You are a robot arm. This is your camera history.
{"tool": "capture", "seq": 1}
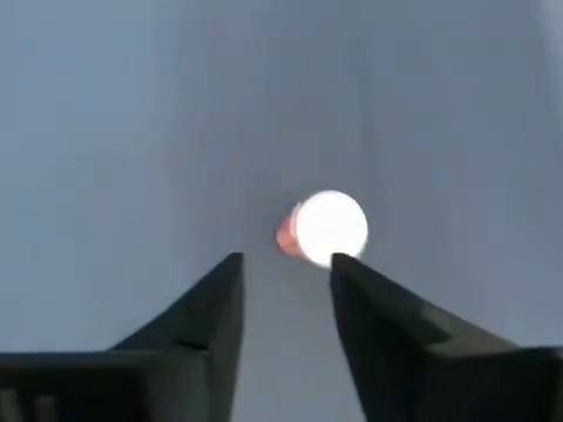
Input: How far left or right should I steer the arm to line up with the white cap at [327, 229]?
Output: 1.3 cm to the right
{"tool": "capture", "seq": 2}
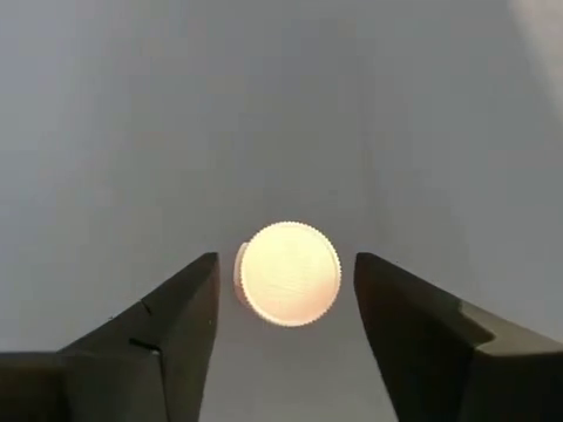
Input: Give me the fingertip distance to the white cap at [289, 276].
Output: 1.9 cm
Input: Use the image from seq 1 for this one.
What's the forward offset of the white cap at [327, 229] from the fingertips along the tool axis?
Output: 2.7 cm
